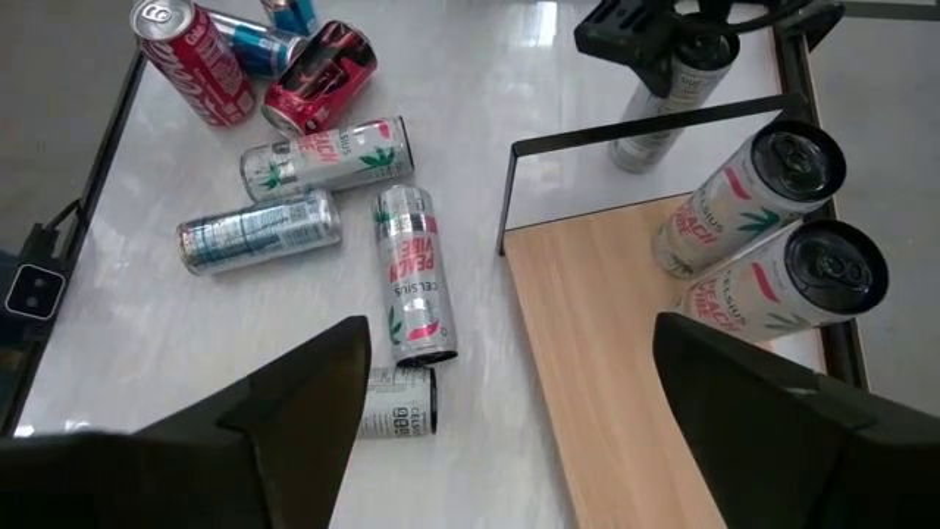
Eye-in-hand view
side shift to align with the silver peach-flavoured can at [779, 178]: 17 centimetres to the right
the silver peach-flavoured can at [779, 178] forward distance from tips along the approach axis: 18 centimetres
